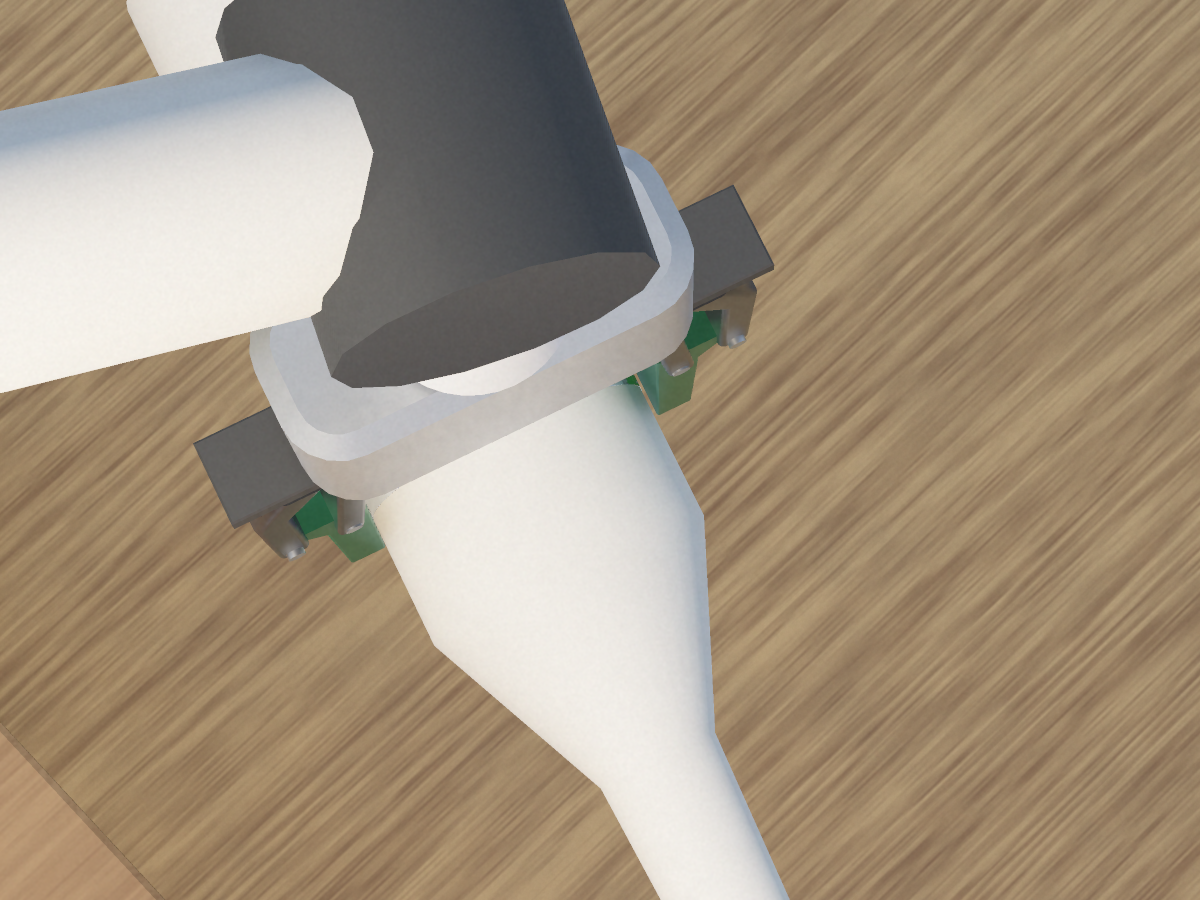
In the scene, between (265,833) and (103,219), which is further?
(265,833)

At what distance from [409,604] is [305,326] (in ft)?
4.04

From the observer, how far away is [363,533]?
0.94 meters

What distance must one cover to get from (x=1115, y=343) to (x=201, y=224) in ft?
4.77

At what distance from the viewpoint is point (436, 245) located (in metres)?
0.66

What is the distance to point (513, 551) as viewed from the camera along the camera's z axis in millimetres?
946

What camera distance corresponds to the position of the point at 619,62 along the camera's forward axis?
2.09 meters

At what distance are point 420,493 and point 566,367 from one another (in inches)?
5.89

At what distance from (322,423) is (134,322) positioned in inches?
5.90

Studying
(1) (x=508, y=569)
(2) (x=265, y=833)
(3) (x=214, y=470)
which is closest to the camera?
(3) (x=214, y=470)

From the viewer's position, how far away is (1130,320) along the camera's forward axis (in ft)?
6.78

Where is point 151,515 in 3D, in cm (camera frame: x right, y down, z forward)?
(-23.6, 3.5, 203.9)

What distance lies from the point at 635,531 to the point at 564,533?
1.8 cm

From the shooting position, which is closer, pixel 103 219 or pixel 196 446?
pixel 103 219

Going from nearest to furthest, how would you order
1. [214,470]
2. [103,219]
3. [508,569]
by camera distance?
[103,219]
[214,470]
[508,569]

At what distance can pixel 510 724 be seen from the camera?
201.8 centimetres

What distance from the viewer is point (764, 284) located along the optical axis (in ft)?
6.79

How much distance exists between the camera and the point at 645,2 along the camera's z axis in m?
2.10

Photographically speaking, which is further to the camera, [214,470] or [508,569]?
[508,569]

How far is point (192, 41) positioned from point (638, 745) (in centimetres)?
21.1

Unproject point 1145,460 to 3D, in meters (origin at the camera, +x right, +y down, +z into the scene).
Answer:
(0.289, 0.006, 2.050)

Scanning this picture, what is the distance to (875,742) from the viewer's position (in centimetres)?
201.7

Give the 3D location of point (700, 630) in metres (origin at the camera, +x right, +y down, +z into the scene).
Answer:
(0.025, 0.045, 0.966)
